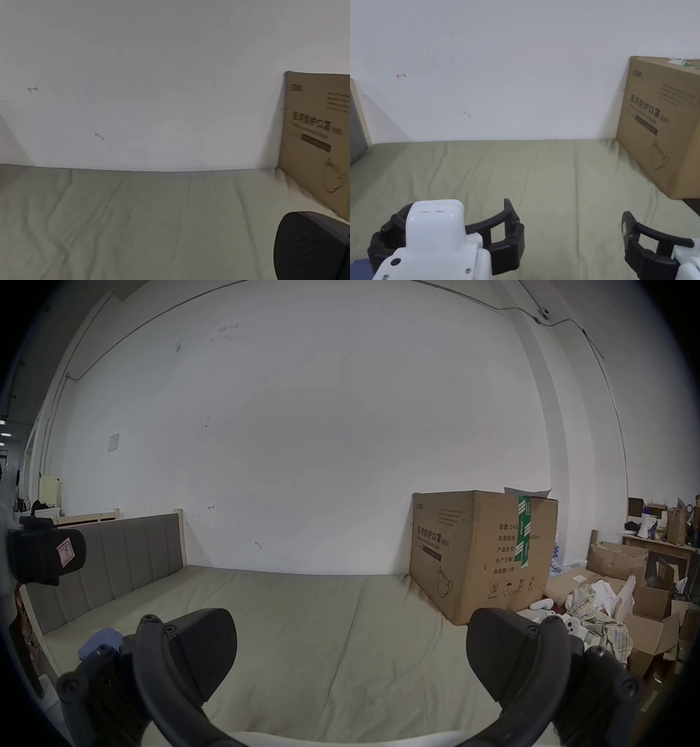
Q: What's the range from the camera to the spot at (25, 144) in inches? No need to be exact.
A: Looks like 45 inches.
Q: How far does the spot at (178, 76) lie from the point of view of this shot in inches? No need to be exact.
A: It's 46 inches away.
Q: Can you tell how far the spot at (228, 27) is from the camera in inches? No need to be exact.
A: It's roughly 45 inches from the lens.
